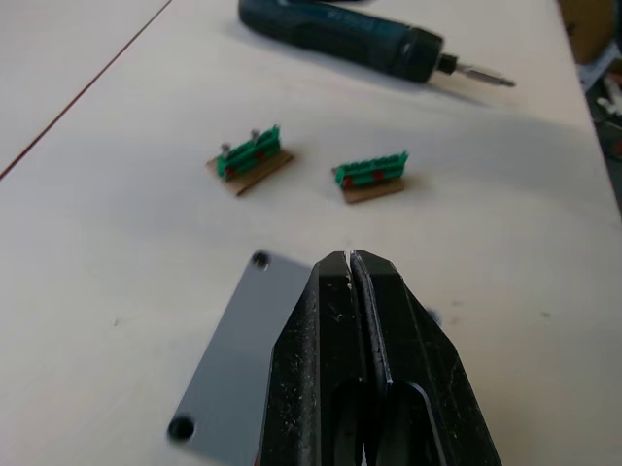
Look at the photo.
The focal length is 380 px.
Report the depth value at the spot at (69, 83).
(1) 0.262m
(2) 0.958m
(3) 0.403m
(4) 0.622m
(1) 0.262m

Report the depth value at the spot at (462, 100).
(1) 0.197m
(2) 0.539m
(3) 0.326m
(3) 0.326m

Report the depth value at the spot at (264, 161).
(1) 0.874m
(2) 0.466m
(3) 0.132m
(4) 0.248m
(4) 0.248m

